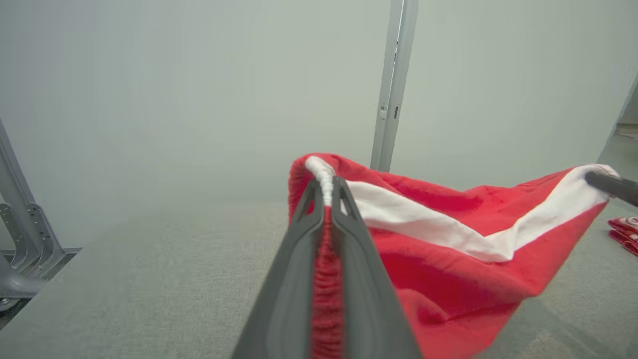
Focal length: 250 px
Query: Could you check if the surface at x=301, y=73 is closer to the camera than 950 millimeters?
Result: yes
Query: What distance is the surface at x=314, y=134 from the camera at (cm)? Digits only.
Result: 71.4
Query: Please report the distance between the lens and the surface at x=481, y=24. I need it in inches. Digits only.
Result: 26.2
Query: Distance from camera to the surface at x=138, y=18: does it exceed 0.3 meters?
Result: yes
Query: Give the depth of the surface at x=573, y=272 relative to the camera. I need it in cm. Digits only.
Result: 30.5
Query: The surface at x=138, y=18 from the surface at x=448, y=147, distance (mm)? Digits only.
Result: 926
